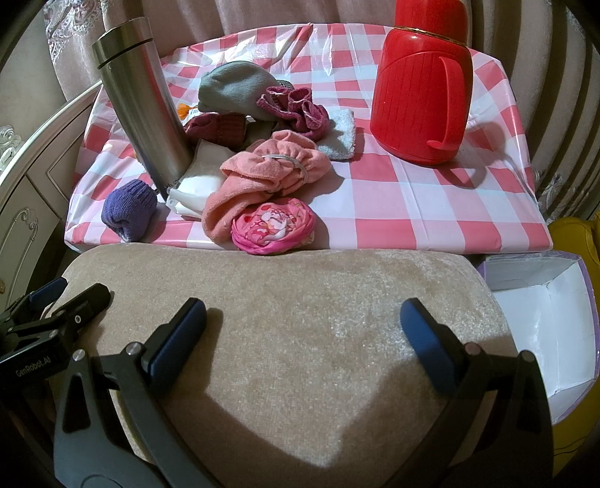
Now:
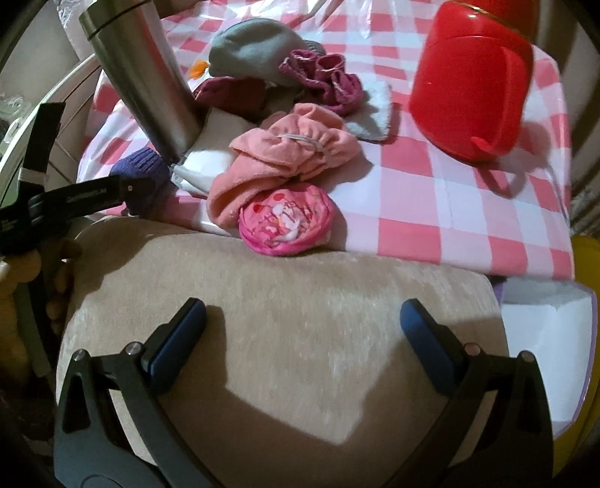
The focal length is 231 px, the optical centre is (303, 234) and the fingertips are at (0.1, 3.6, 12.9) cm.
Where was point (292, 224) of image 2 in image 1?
[280, 225]
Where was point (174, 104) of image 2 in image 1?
[168, 136]
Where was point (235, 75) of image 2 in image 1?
[220, 111]
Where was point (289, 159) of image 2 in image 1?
[272, 173]
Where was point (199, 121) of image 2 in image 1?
[190, 152]
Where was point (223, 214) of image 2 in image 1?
[217, 227]
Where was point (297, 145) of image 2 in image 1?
[278, 163]
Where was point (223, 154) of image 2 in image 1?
[213, 178]
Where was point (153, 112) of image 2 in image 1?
[151, 143]
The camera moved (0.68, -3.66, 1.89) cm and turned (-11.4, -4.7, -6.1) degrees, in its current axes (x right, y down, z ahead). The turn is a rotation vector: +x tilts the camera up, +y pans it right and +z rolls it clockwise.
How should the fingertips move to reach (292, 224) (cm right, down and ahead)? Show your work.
Match in image 1: (280, 225)
Lens distortion: small
Without the rotation = (280, 225) rotated by (11.4, 4.7, 6.1) degrees = (302, 177)
Parallax in y = 177 - 224 = -47 px
Pixels from centre = 177 - 234 = -57 px
Depth = (focal length * move down - pixels from centre * move ahead) / parallax = (231 * (-3.66) - (-57) * 1.89) / (-47) = (-845.46 - (-107.73)) / (-47) = -737.73 / (-47) = 15.7 cm
Right of the camera = (x - centre x) * depth / focal length = (292 - 303) * 15.7 / 231 = -0.7 cm
Down from the camera = (y - centre y) * depth / focal length = (224 - 234) * 15.7 / 231 = -0.7 cm
Offset = (right, down, depth) - fingertips = (-0.7, -0.7, 15.7) - (0.1, 3.6, 12.9) = (-0.8, -4.3, 2.8) cm
Would closing now pinch that exact spot? no
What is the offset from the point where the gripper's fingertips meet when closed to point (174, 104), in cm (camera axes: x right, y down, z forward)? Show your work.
Match in image 1: (168, 136)
Lens distortion: too large to triangulate
Depth by eye ~ 16.1 cm
Right of the camera ~ -11.7 cm
Down from the camera ~ -11.8 cm
Offset = (right, down, depth) - fingertips = (-11.7, -11.8, 16.1) - (0.1, 3.6, 12.9) = (-11.8, -15.4, 3.2) cm
Would closing now pinch that exact spot? no
